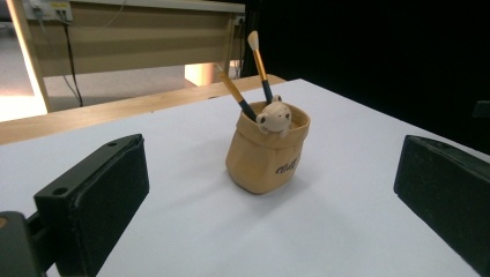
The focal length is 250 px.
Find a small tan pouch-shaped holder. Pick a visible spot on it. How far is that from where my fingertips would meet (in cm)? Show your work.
Where the fingertips would meet: at (267, 142), depth ≈ 11.2 cm
Small tan pouch-shaped holder: at (264, 154), depth ≈ 24.1 cm
Forward = object depth - fingertip depth = 24.1 - 11.2 = 12.9 cm
Right of the fingertips ≈ 0.8 cm
Down from the fingertips ≈ 1.3 cm
Distance = sqrt(forward^2 + right^2 + down^2) = sqrt(12.9^2 + 0.8^2 + 1.3^2) = 13.0 cm
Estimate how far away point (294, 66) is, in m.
1.427
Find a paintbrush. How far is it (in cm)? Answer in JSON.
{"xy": [267, 87], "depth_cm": 28.2}
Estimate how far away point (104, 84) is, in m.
2.084
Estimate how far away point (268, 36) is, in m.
1.502
